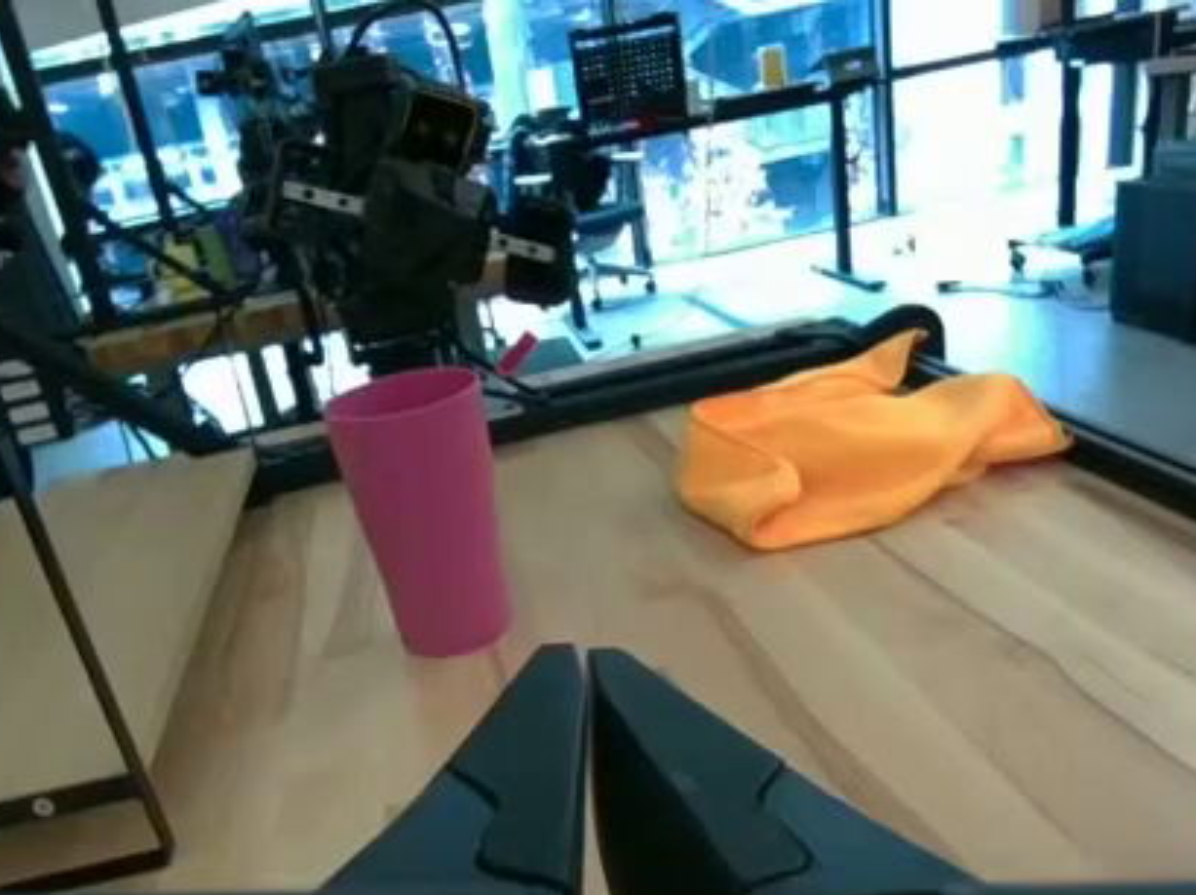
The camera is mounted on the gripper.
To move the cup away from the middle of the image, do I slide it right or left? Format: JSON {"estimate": "left"}
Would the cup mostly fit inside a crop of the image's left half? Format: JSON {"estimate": "yes"}
